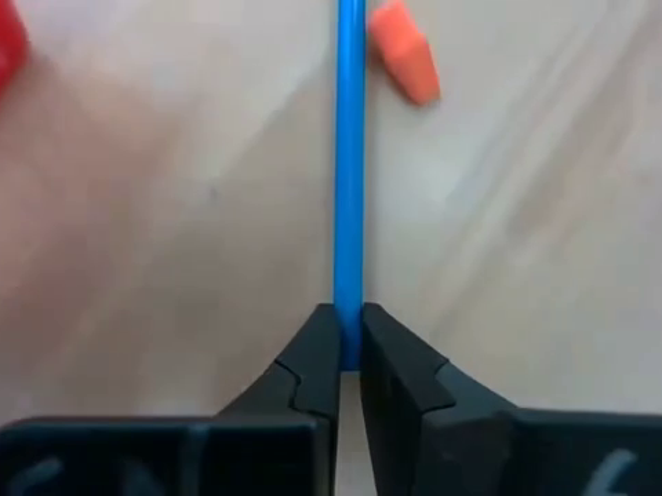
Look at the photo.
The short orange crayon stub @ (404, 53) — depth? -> ~10.3 cm
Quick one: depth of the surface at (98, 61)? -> ~10.1 cm
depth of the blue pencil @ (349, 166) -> ~10.2 cm
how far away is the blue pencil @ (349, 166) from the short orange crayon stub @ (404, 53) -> ~2.9 cm
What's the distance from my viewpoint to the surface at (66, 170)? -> ~9.9 cm
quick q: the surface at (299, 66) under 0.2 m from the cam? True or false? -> True
